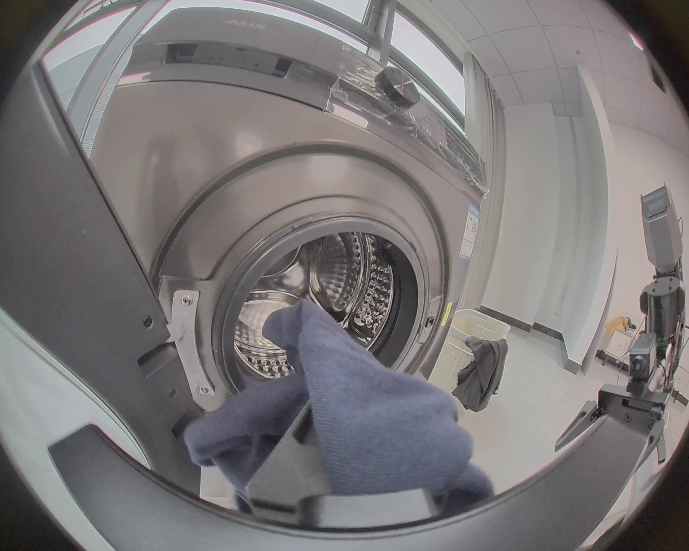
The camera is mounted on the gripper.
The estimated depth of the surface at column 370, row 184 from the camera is 8.0 in.
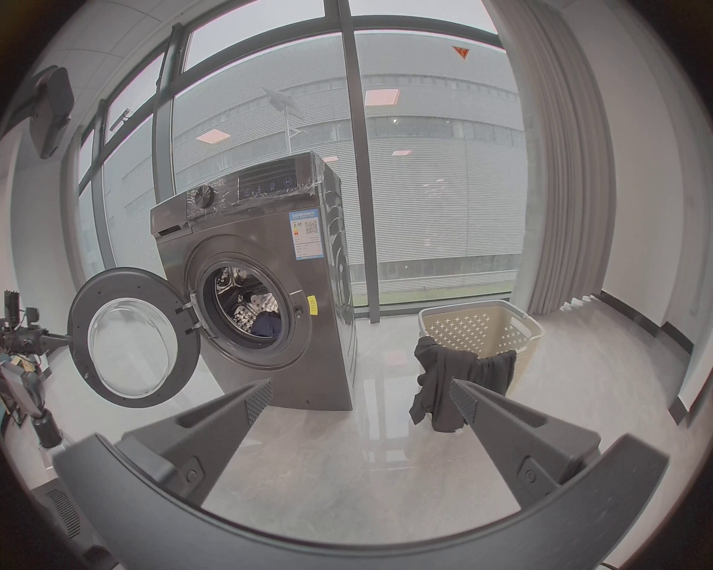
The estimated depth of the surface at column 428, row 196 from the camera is 42.3 in.
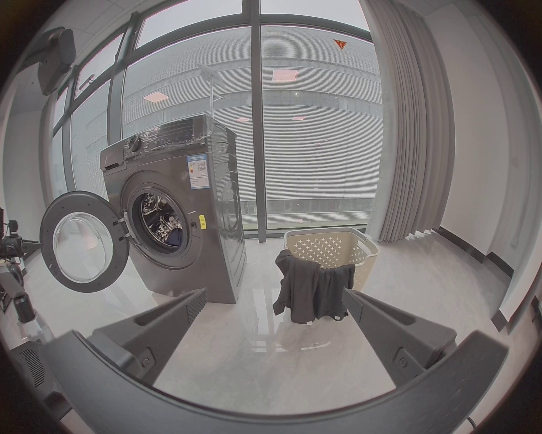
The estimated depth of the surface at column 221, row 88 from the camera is 36.1 in.
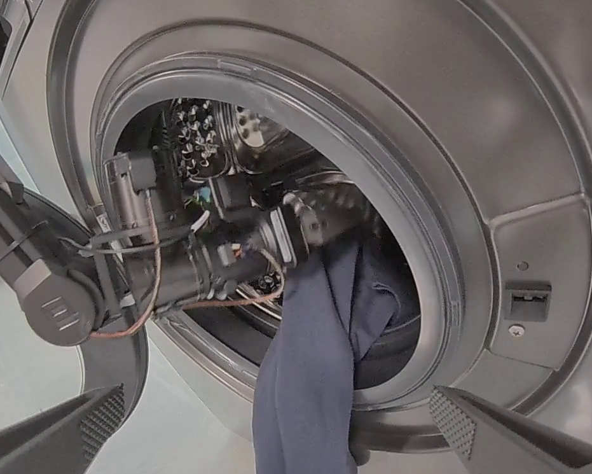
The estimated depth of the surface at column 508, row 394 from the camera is 7.2 in.
